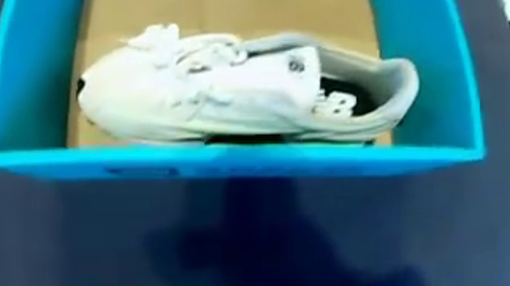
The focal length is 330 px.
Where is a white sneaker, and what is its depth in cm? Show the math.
Location: (163, 89)
Edge pixels: (247, 41), (247, 135)
Size in pixels = 135 - 41 = 94 px
Physical size ~ 7.3 cm
Depth = focal length * physical size / size in pixels = 330 * 7.3 / 94 = 25.6 cm
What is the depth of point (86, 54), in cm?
32.5
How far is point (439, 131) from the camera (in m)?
0.26
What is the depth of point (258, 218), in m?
0.33
